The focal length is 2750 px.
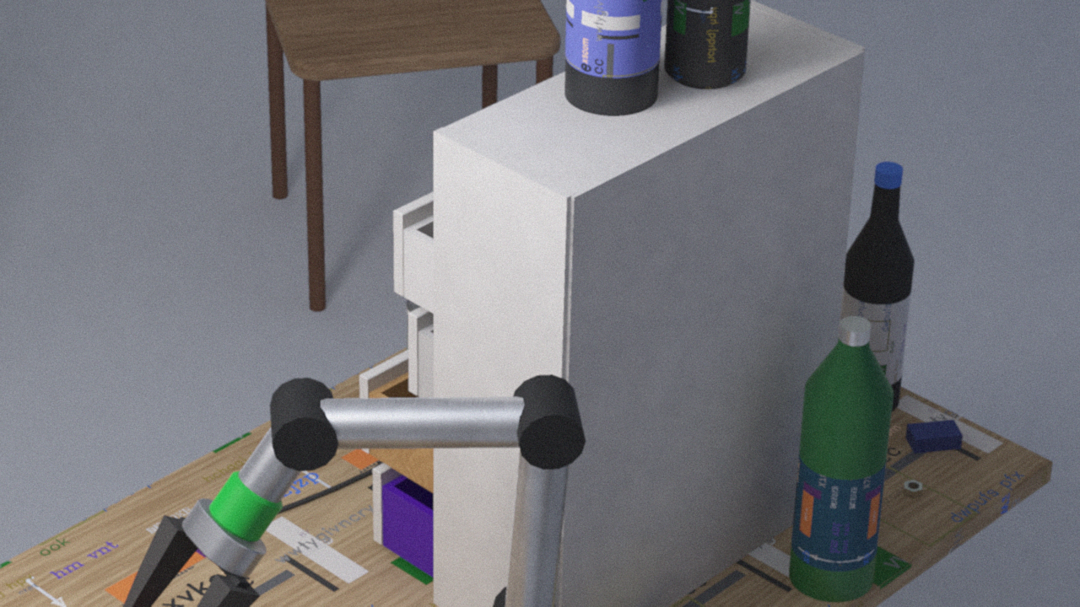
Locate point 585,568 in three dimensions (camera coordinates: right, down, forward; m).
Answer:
(0.045, 0.257, 2.671)

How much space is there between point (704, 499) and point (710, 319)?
8.64 inches

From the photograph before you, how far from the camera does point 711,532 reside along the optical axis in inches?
110.92

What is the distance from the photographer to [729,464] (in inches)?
109.85

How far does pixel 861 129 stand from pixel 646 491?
2549mm

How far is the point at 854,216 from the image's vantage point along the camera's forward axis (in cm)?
487.2

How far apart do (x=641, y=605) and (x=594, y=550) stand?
13.2 cm

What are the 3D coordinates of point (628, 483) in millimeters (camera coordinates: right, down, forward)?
(85, 174, 2666)

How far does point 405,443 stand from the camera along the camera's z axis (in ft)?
7.791

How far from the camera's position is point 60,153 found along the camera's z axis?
196.98 inches

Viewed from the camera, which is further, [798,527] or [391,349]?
[391,349]

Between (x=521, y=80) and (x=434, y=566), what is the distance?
2596 millimetres

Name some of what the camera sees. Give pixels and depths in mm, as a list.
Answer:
- bottle (882, 276): 3009 mm

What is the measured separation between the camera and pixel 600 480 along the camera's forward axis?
262.9 cm

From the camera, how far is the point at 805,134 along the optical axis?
2654 millimetres

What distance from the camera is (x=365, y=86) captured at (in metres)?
5.249

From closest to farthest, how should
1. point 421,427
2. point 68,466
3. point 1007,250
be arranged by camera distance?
point 421,427
point 68,466
point 1007,250

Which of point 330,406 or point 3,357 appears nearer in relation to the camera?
point 330,406
